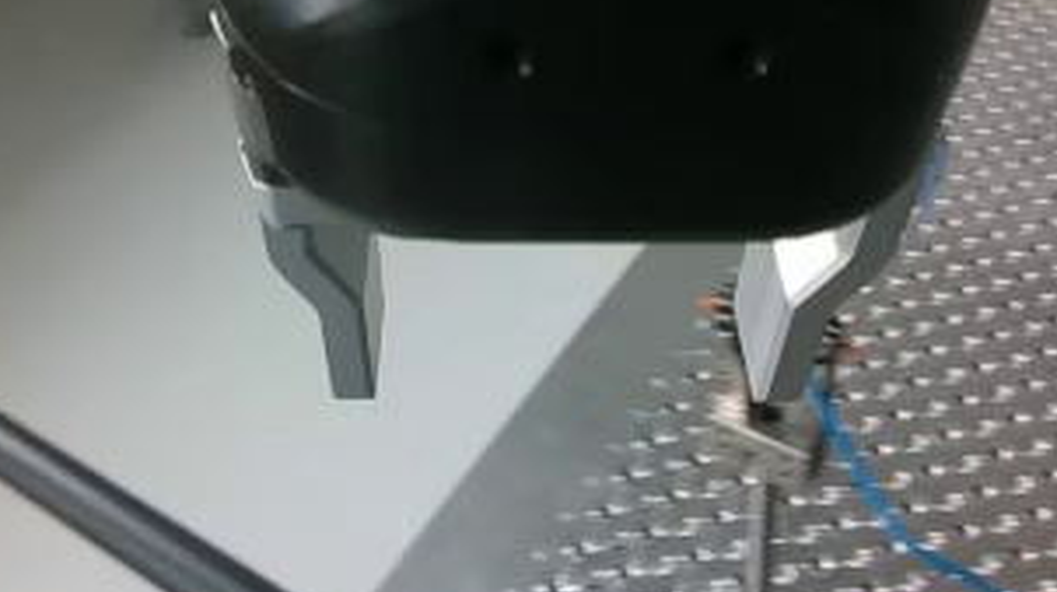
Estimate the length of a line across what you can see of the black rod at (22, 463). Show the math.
Actual size ≈ 2.6 cm
Endpoints: (9, 484), (40, 438)
Apparent size = √((40 - 9)² + (484 - 438)²) = 55 px
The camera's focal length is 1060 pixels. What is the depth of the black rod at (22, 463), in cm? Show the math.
Depth = focal length · actual size / apparent size = 1060 · 2.6 / 55 = 50.1 cm
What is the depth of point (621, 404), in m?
0.470
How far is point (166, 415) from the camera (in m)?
1.496
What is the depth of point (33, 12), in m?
2.312
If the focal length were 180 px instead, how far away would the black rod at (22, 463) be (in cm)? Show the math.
Depth = focal length · actual size / apparent size = 180 · 2.6 / 55 = 8.5 cm
